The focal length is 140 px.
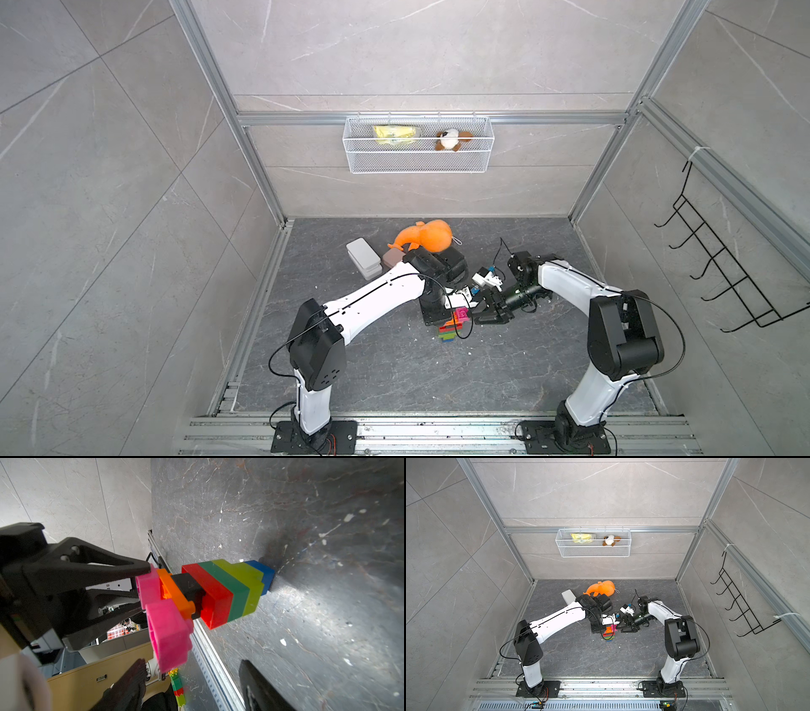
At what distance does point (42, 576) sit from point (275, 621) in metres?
0.23

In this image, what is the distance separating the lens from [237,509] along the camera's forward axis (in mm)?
204

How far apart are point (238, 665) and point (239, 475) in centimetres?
28.8

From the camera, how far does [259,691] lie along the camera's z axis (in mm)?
64

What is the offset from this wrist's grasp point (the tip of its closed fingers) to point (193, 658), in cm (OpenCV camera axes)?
(-0.4, 17.8, 37.6)

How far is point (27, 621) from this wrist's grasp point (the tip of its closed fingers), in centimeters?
12.9

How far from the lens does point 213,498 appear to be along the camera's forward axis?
0.805 ft

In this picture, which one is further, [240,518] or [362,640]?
[240,518]

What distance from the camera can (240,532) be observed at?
0.21m

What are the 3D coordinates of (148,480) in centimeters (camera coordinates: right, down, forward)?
(-19.6, -41.8, 61.0)

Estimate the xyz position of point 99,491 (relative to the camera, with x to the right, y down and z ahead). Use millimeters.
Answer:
(-375, -341, 560)

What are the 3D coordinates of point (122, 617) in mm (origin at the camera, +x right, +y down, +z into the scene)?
(-80, 34, 157)

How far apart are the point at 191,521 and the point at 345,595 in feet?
0.93

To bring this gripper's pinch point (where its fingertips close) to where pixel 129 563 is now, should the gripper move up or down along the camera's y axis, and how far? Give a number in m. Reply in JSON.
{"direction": "up", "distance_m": 0.072}

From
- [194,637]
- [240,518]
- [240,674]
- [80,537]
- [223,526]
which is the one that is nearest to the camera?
[240,674]

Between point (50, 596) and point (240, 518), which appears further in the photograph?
point (240, 518)

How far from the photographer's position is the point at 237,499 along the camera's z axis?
0.657 feet

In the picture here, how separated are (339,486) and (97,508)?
2.413ft

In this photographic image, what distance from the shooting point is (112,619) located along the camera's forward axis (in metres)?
0.15

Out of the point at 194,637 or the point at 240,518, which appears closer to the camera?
the point at 240,518

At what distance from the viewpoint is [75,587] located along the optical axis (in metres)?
0.11

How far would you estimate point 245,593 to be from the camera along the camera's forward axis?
0.14 metres

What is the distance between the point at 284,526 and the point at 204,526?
0.533 feet

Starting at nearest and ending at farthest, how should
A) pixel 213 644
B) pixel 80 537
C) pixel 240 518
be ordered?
pixel 240 518 < pixel 213 644 < pixel 80 537

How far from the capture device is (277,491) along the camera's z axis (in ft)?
0.50

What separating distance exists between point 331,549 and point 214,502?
7.23 inches

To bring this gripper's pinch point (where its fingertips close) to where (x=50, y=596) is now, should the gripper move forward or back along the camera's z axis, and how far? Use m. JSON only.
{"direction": "forward", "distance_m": 0.019}
